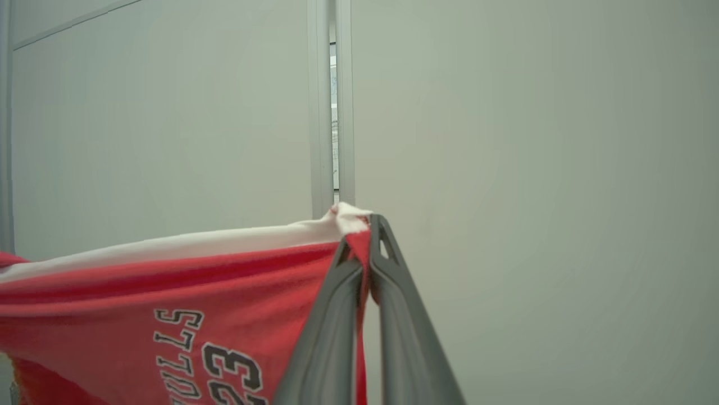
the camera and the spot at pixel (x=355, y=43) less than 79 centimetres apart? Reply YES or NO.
YES
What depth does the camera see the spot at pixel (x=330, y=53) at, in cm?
Approx. 46.2 centimetres
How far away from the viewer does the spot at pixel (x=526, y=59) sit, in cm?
Approx. 40.1 centimetres
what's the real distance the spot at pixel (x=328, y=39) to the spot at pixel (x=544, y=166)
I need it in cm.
Approx. 39.6 centimetres
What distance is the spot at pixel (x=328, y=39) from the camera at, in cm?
Approx. 45.9 centimetres
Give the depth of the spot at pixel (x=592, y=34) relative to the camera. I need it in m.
Approx. 0.380 metres
